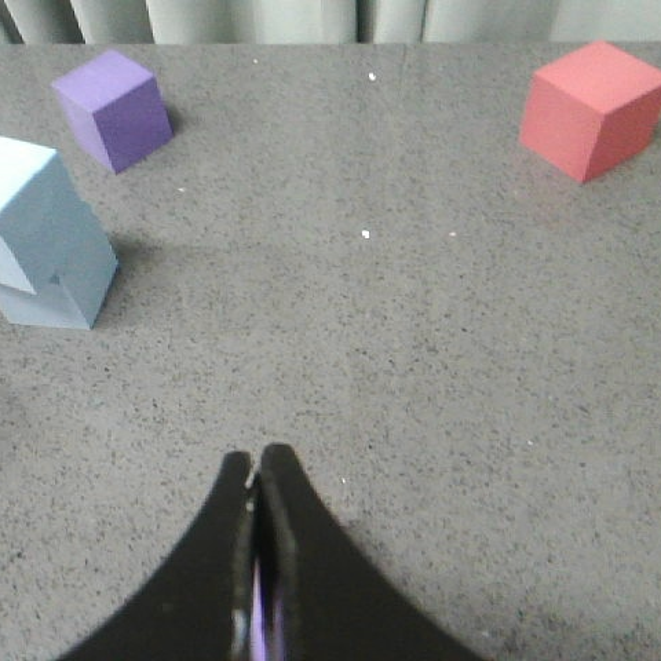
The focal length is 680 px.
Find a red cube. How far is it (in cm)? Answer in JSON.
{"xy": [591, 108], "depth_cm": 43.3}
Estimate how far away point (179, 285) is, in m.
0.466
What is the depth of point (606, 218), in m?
0.453
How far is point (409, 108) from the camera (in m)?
0.547
